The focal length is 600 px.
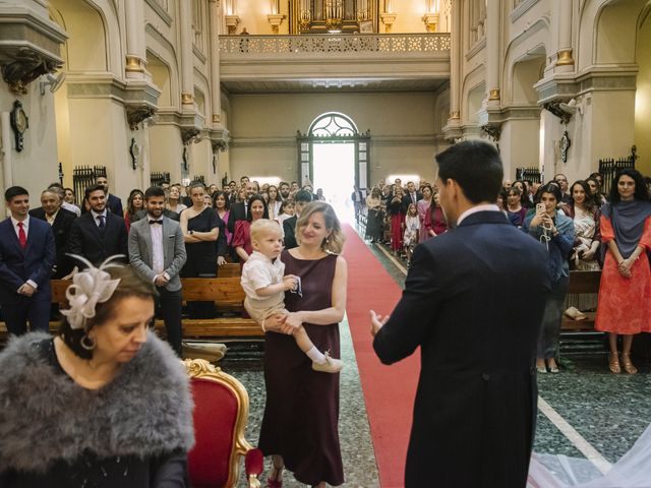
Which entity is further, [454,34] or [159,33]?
[454,34]

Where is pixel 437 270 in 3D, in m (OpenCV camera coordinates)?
(0.33, 0.08, 1.76)

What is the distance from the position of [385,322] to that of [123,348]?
0.84 m

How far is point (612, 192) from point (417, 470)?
4023 mm

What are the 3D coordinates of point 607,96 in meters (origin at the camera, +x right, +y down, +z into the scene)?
(4.93, -2.59, 10.51)

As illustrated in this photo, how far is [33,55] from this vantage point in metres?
6.32

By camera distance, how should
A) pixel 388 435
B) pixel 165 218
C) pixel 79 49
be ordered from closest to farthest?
pixel 388 435
pixel 165 218
pixel 79 49

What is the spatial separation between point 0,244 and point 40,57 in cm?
262

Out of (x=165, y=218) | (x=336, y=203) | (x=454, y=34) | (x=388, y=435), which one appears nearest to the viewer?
(x=388, y=435)

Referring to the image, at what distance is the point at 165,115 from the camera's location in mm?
14859

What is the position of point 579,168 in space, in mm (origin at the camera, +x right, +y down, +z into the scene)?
(4730, -1412, 11211)

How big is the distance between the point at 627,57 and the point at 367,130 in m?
15.3

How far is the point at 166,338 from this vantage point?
17.9 feet

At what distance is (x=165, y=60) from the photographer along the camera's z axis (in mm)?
14539

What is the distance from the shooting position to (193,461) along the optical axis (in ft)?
7.29

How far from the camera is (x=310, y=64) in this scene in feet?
68.8

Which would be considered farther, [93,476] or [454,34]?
[454,34]

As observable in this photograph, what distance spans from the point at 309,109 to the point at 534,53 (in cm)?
1268

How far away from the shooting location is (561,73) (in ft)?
35.8

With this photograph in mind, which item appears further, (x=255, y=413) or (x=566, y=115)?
(x=566, y=115)

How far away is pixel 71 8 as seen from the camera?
10102mm

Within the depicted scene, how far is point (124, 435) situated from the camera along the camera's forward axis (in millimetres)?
1492

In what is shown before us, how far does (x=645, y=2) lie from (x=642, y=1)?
3.0 inches
